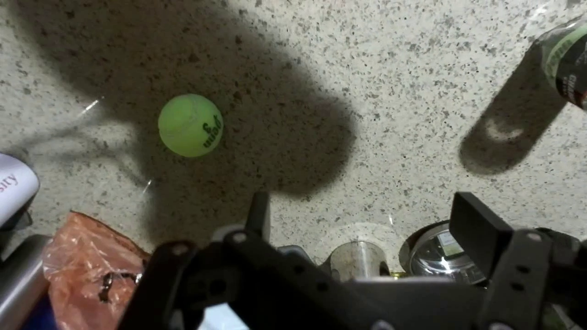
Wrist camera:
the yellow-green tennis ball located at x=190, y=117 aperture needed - 2.5 inches
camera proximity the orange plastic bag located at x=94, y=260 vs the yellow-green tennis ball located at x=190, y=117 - The yellow-green tennis ball
